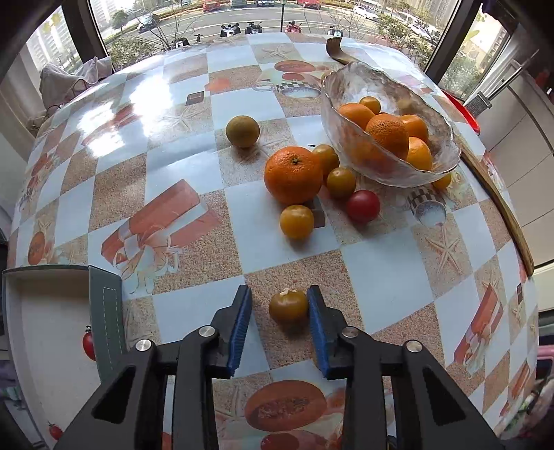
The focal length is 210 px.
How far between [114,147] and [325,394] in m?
0.287

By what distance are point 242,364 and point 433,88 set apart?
46.7cm

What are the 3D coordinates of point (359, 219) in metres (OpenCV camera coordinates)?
(0.055, -0.011, 0.139)

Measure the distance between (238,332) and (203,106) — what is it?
0.680 feet

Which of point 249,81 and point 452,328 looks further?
point 249,81

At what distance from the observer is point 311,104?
0.609 feet

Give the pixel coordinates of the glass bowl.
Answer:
(369,160)

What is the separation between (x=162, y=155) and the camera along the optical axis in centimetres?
15.8

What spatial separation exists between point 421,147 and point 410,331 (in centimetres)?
14.2

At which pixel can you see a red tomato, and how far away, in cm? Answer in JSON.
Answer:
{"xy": [363, 206], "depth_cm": 13.3}

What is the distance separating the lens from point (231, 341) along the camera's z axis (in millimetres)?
74

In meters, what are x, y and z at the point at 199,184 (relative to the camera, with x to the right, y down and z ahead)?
(-0.060, -0.039, 0.150)

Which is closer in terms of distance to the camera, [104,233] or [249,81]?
[104,233]

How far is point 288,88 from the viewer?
19.3 cm

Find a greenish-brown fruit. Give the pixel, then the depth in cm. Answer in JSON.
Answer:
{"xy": [242, 132], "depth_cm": 14.6}

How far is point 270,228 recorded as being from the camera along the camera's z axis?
0.467 ft

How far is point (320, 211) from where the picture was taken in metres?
0.148

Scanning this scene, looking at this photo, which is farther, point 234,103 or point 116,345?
point 234,103

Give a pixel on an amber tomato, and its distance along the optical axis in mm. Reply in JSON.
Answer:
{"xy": [288, 307], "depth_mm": 111}

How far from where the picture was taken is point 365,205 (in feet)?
0.434

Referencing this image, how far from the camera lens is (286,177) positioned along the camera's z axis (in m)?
0.123
